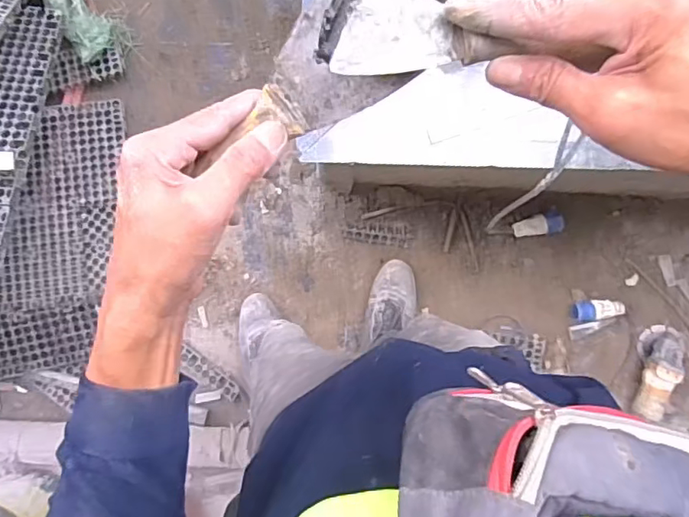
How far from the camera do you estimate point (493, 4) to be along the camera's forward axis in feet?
0.86

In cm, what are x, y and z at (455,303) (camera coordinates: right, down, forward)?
(29.2, 11.5, 147.5)

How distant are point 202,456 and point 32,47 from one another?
106.5 centimetres

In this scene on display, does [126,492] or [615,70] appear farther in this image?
[126,492]

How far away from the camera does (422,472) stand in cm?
23.7

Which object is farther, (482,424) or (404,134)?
(404,134)

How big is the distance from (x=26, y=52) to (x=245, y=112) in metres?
1.22

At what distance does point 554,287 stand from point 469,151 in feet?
2.51

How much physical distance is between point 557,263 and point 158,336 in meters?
1.34

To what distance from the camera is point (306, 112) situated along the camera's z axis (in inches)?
12.02

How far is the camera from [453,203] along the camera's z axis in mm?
1451

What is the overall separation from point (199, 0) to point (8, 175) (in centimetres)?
70.9

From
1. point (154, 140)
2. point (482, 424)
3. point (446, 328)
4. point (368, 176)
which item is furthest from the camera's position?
point (368, 176)

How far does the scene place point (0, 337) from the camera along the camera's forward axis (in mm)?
1333

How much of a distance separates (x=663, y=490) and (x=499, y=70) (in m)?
0.21

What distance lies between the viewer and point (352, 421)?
1.336 feet

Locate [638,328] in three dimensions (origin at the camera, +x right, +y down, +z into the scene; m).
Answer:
(0.761, 0.177, 1.475)

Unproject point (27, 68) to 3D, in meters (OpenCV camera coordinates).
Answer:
(-0.750, -0.449, 1.219)

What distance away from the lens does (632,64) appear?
25.6 centimetres

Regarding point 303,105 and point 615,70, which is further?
point 303,105

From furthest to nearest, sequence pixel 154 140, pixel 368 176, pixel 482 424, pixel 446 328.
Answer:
pixel 368 176, pixel 446 328, pixel 154 140, pixel 482 424

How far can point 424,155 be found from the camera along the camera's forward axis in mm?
863

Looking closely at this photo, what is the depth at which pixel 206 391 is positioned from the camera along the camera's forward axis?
1.40m
